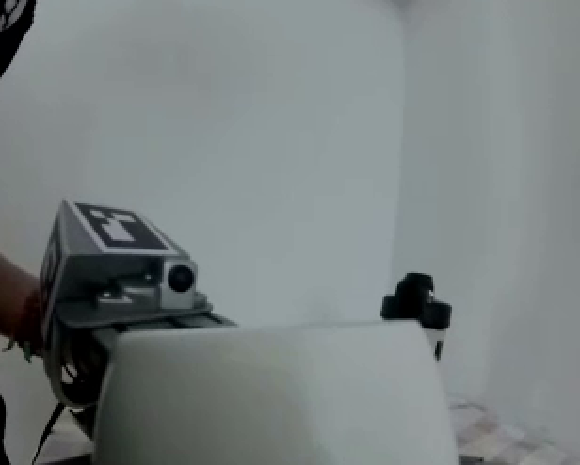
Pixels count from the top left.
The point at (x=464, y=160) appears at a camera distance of 56.6 centimeters.
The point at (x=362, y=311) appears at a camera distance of 65.6 centimeters.
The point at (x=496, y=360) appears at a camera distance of 39.5 centimeters.
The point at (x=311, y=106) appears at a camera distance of 66.5 centimeters.
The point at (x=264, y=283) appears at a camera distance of 57.3 centimeters.
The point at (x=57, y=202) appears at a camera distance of 44.8 centimeters.
